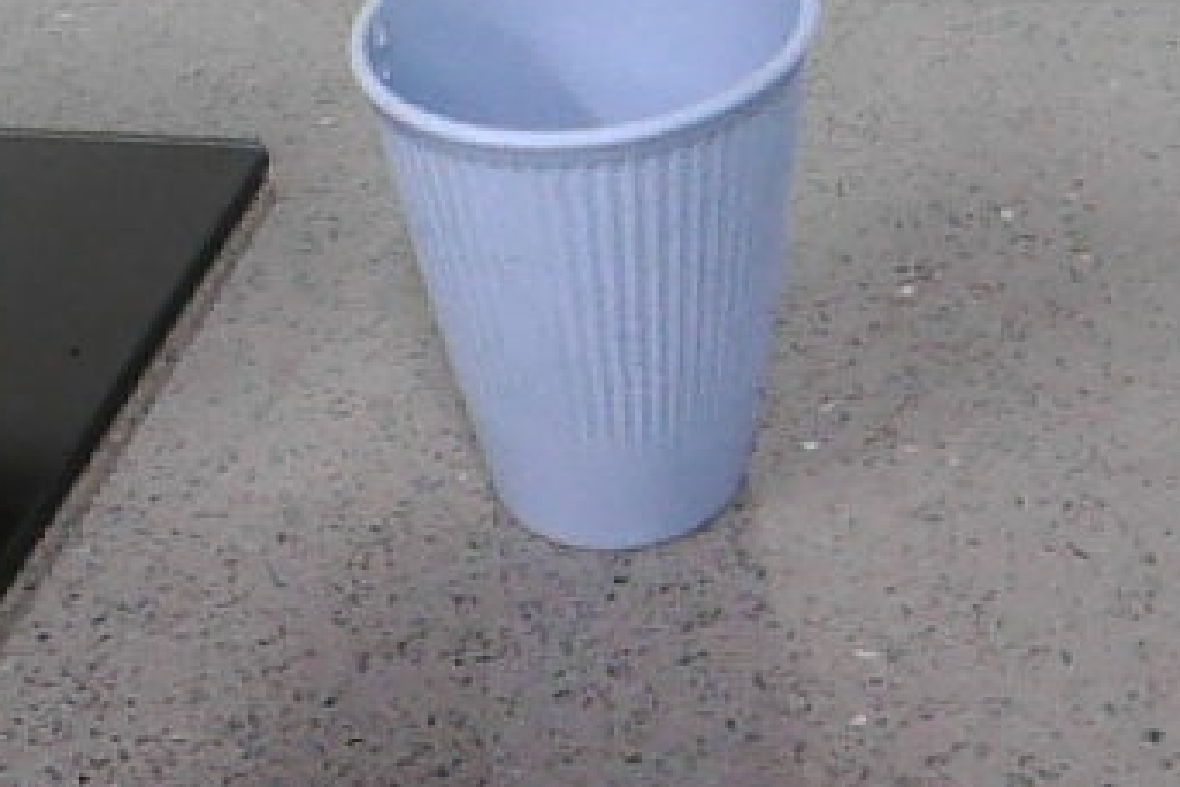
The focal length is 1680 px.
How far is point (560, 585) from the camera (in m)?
0.35
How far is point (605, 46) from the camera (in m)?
0.34
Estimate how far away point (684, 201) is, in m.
0.28
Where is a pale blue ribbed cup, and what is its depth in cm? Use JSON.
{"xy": [584, 77], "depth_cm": 33.9}
